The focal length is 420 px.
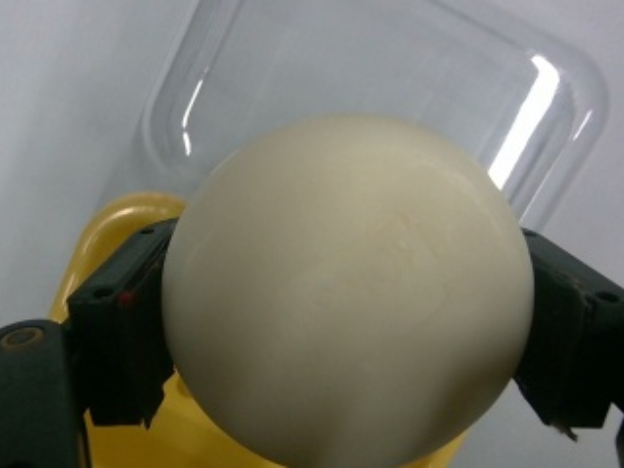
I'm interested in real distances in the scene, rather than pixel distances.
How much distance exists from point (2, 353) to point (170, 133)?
0.344 feet

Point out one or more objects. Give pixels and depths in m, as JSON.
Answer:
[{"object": "cream ball", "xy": [348, 293], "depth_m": 0.067}]

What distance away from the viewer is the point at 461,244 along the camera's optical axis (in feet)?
0.226

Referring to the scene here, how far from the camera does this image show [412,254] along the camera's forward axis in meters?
0.067

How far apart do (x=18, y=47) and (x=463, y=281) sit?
6.60 inches

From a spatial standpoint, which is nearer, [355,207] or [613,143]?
[355,207]

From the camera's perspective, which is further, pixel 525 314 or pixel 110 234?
pixel 110 234

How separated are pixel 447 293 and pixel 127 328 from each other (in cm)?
5.2

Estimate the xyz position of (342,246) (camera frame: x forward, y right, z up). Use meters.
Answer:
(0.067, 0.005, -0.002)

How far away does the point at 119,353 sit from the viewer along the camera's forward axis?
0.067m

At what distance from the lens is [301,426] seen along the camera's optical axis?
7.2 centimetres

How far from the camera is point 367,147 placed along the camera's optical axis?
6.9 centimetres

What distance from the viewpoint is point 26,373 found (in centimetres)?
5.7

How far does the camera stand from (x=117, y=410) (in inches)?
2.77

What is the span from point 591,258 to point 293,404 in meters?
0.136

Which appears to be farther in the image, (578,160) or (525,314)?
(578,160)

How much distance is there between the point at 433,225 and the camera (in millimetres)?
68

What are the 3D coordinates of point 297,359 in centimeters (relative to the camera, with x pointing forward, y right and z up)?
(6.9, -0.2, -2.1)
